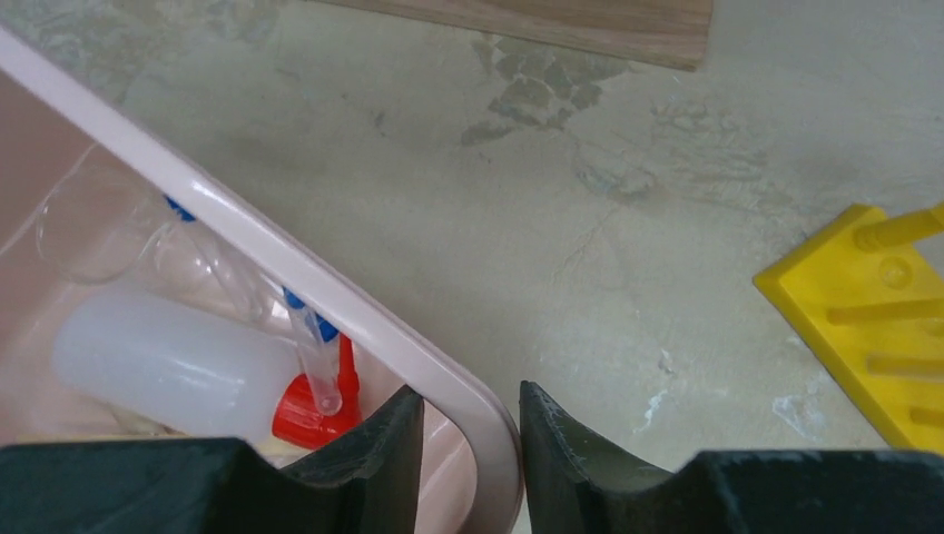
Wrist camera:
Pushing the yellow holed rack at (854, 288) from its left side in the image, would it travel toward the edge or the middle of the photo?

the edge

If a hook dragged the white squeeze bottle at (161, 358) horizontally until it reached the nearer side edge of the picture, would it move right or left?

left

